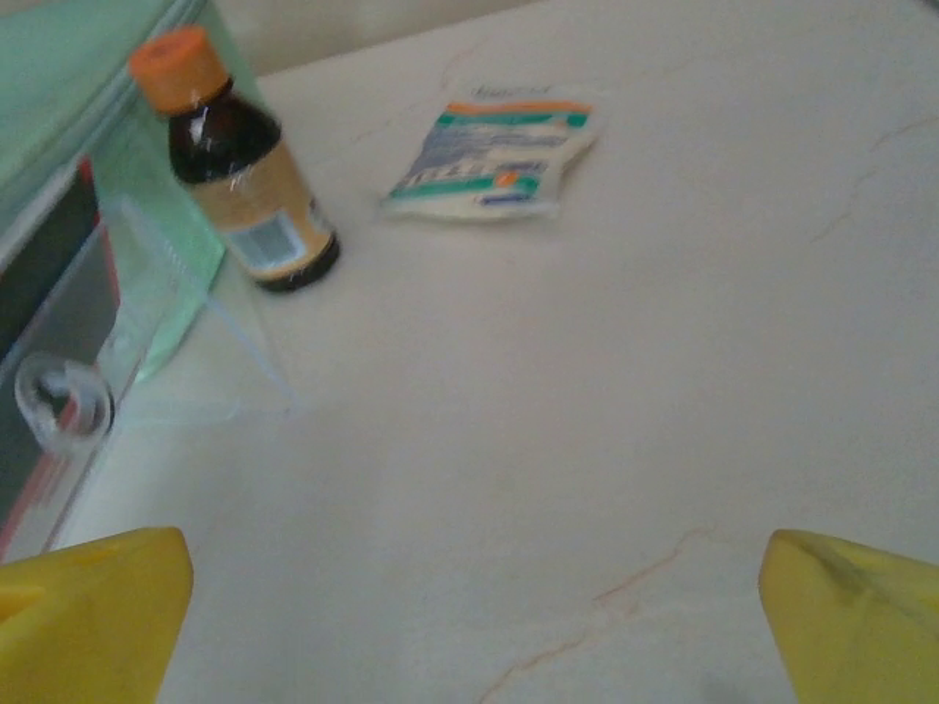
1. Camera distance of the orange cap?
About 19 cm.
2. the orange cap how wide
About 3 cm.
